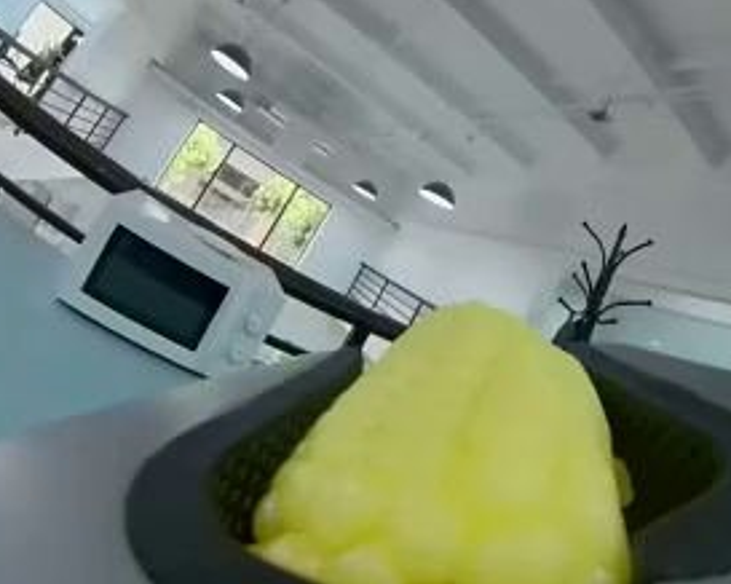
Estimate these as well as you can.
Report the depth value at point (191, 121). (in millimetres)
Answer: roughly 7218 millimetres
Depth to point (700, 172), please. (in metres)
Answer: roughly 3.345 metres
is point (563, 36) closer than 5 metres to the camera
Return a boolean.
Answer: true
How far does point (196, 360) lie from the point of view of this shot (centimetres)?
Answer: roughly 93.4 centimetres
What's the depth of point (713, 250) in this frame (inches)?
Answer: roughly 124.9 inches
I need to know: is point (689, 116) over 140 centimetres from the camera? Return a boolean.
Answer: true
